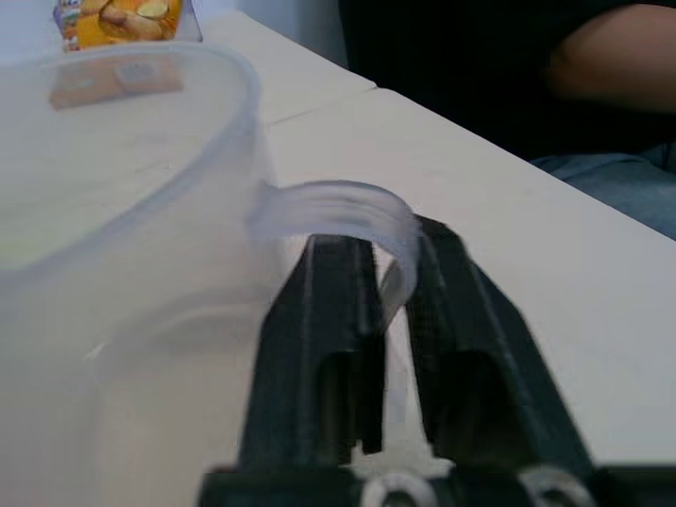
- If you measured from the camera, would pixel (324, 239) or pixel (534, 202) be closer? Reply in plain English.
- Pixel (324, 239) and pixel (534, 202) differ in depth, and the closer of them is pixel (324, 239).
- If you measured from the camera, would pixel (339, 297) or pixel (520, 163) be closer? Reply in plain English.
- Pixel (339, 297) and pixel (520, 163) differ in depth, and the closer of them is pixel (339, 297).
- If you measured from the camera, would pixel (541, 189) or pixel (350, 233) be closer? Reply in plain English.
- Pixel (541, 189) and pixel (350, 233) differ in depth, and the closer of them is pixel (350, 233).
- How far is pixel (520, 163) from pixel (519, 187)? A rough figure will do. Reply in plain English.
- A straight line from pixel (520, 163) to pixel (519, 187) would be 1in long.
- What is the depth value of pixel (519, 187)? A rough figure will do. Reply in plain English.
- Pixel (519, 187) lies at roughly 8in from the camera.
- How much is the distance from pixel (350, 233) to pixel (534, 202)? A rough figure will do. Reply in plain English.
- The distance separating pixel (350, 233) and pixel (534, 202) is roughly 6in.
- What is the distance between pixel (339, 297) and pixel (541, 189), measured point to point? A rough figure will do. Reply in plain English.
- Straight-line distance, pixel (339, 297) to pixel (541, 189): 7in.
